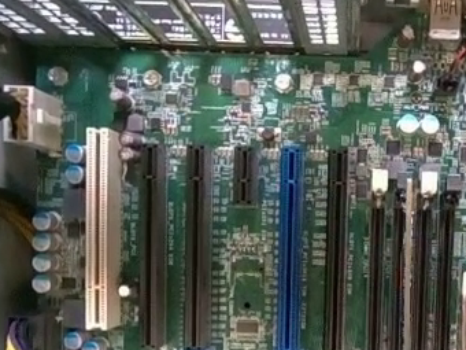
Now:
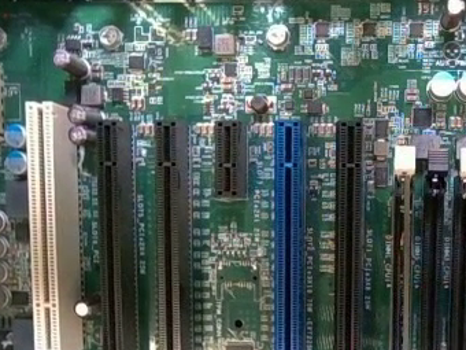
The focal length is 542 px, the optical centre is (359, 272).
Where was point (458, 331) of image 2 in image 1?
[419, 311]
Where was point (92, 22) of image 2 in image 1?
[137, 67]
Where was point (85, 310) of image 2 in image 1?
[127, 292]
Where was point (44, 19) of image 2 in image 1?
[98, 63]
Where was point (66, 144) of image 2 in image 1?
[116, 161]
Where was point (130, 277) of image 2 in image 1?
[162, 267]
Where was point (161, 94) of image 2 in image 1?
[190, 123]
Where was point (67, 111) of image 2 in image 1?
[118, 136]
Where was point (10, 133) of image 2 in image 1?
[70, 151]
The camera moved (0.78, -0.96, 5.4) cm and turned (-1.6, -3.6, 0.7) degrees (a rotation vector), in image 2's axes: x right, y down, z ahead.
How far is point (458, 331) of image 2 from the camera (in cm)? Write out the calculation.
Same point in image 1: (419, 311)
Lens distortion: small
Without the rotation = (419, 311) rotated by (1.6, 3.6, -0.7) degrees = (454, 295)
Parallax in y = 295 - 331 = -36 px
Pixels from centre = 295 - 272 = 23 px
Depth = (focal length * move down - pixels from centre * move ahead) / parallax = (542 * (-0.96) - 23 * 5.4) / (-36) = (-520.32 - 124.2) / (-36) = -644.52 / (-36) = 17.9 cm
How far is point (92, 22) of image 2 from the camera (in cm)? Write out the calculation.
Same point in image 1: (137, 67)
Lens distortion: small
Without the rotation = (137, 67) rotated by (1.6, 3.6, -0.7) degrees = (171, 57)
Parallax in x = 171 - 92 = 79 px
Pixels from centre = 171 - 359 = -188 px
Depth = (focal length * move right - pixels from centre * move ahead) / parallax = (542 * 0.78 - (-188) * 5.4) / 79 = (422.76 - (-1015.2)) / 79 = 1437.96 / 79 = 18.2 cm
